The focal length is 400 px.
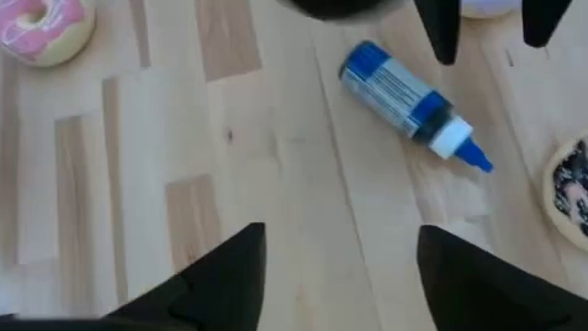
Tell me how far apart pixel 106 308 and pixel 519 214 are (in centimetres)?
29.4

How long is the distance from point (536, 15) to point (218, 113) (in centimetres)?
21.9

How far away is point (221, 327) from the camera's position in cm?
6.8

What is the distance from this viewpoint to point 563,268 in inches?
9.80

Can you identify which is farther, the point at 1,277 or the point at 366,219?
the point at 1,277

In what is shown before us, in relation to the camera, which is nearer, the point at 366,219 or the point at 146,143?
the point at 366,219

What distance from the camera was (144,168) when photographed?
12.21 inches

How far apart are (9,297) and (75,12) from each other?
225mm

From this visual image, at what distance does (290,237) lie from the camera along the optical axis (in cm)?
28.0

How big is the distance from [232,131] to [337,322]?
157 mm

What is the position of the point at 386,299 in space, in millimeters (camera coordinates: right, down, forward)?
(61, 88, 260)

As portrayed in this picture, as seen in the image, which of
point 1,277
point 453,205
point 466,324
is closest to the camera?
point 466,324

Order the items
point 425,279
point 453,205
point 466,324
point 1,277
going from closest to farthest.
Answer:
point 466,324
point 425,279
point 453,205
point 1,277

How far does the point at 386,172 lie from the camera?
0.925 ft

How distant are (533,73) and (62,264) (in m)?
0.374

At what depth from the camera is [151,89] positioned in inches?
12.89

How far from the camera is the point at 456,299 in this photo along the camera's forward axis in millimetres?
83

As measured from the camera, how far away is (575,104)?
27.5 centimetres

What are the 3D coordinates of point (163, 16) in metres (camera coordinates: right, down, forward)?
(-0.111, -0.126, 0.344)

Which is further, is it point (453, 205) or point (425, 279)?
point (453, 205)

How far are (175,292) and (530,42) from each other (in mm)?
184

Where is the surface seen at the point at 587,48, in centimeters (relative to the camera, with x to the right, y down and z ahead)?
(21.4, -8.5, 28.4)

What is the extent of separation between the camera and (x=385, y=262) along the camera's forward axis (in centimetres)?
26.6
